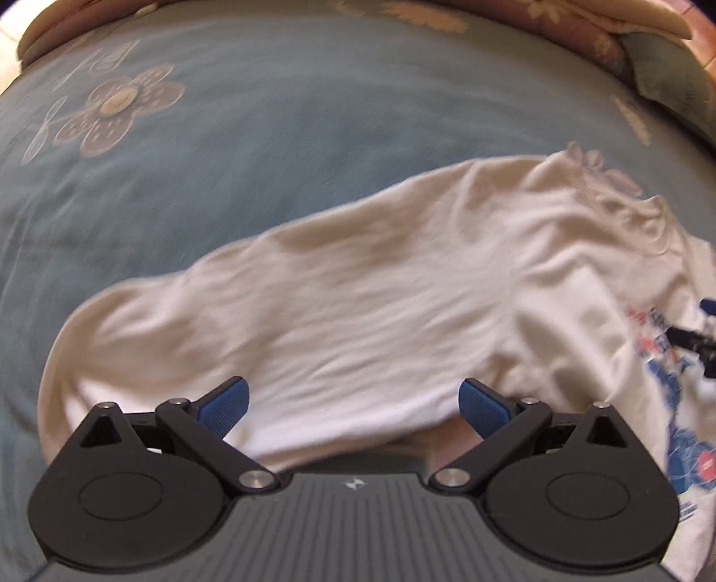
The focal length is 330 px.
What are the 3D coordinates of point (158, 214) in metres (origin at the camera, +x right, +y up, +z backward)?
(-0.134, 0.059, -0.195)

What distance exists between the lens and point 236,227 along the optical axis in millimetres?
195

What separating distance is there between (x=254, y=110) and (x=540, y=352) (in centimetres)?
28.6

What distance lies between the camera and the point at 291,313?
177mm

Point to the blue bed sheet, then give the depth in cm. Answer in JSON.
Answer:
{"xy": [268, 134], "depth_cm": 23.1}

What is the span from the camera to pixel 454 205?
22.0 centimetres

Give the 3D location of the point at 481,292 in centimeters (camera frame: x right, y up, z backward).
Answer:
(7.7, 0.6, -19.2)

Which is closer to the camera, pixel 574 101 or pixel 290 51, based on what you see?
pixel 290 51

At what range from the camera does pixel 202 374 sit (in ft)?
0.521

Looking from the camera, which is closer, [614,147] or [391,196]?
[391,196]

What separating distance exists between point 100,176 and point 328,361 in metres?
0.247

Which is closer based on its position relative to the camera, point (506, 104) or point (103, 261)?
point (103, 261)

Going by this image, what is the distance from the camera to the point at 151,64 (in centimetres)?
28.5

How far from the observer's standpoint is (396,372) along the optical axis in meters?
0.168

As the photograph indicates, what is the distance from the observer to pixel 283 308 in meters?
0.177

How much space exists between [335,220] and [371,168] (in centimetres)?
5.5

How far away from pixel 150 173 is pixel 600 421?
0.299 m

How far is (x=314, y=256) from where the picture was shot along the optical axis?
0.191 metres
